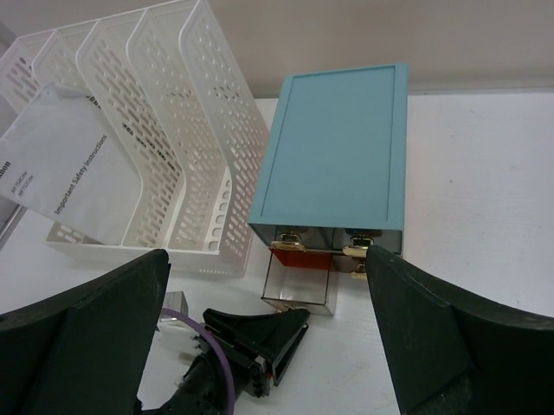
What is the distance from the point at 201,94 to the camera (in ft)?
1.337

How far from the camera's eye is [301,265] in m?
0.478

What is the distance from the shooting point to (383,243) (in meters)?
0.355

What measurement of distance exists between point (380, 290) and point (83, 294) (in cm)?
9.9

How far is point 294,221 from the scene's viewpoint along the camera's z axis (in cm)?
35.9

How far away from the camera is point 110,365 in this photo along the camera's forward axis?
98 mm

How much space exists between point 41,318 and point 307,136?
1.194ft

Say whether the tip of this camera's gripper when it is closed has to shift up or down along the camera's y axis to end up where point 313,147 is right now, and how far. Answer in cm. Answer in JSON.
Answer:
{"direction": "up", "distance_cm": 9.2}

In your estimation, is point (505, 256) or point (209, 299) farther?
point (209, 299)

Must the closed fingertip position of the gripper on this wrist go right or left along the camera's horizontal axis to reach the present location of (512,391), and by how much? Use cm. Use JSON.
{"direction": "right", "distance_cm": 4.6}

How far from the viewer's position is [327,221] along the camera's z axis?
1.142 feet

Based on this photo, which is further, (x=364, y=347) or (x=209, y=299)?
(x=209, y=299)

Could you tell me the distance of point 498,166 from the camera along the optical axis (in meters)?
0.472

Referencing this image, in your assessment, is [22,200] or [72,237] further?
[72,237]

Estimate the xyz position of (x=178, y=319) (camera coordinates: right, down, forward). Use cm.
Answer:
(-11.1, 12.1, 37.7)

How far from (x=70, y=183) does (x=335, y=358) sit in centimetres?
42.1

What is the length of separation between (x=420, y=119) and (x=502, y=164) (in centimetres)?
14.0

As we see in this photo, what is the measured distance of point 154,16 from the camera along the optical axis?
1.412 feet

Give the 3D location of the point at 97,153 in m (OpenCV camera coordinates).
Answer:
(-0.266, -0.083, 0.497)

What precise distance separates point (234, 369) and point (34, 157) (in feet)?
1.180

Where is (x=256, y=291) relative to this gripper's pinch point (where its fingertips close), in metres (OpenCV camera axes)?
(-0.027, 0.098, 0.342)

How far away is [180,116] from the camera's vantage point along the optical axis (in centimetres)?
49.0

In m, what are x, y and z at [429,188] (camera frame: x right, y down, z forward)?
(0.216, -0.032, 0.488)

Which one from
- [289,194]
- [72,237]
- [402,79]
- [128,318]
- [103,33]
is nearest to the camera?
[128,318]

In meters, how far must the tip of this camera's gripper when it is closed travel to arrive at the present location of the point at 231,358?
0.244

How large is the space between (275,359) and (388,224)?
0.177 metres

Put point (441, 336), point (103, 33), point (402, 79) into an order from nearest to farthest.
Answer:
point (441, 336)
point (402, 79)
point (103, 33)
